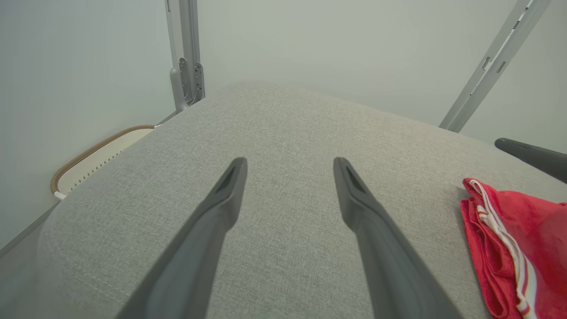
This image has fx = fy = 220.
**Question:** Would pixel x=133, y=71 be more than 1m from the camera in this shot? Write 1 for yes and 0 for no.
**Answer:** 0

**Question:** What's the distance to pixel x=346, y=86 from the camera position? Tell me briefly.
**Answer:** I'd say 0.779m.

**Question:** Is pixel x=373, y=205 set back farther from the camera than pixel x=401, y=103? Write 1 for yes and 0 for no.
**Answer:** 0

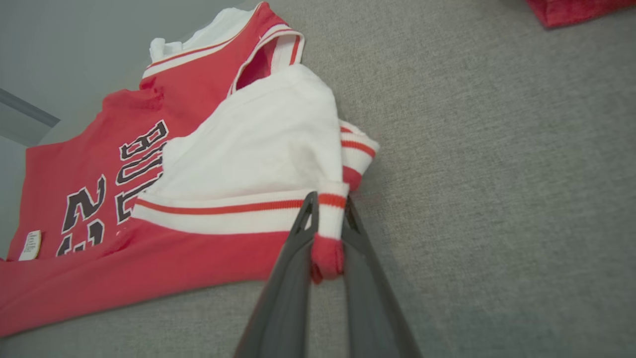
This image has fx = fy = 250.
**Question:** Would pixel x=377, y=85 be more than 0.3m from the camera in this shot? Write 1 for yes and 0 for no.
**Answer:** 0

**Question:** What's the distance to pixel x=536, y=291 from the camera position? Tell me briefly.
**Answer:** I'd say 0.091m.

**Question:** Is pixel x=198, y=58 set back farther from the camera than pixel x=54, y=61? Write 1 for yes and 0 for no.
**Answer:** 0

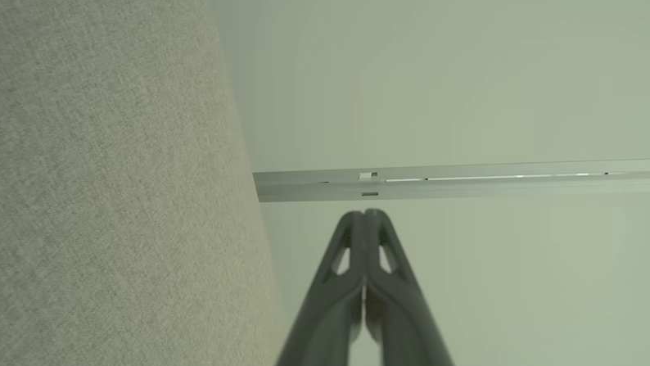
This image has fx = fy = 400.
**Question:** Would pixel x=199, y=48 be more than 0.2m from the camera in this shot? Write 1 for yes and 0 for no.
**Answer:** 1

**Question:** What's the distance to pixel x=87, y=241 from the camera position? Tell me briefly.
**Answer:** I'd say 0.195m.

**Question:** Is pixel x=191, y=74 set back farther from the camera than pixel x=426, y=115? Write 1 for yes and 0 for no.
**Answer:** 0

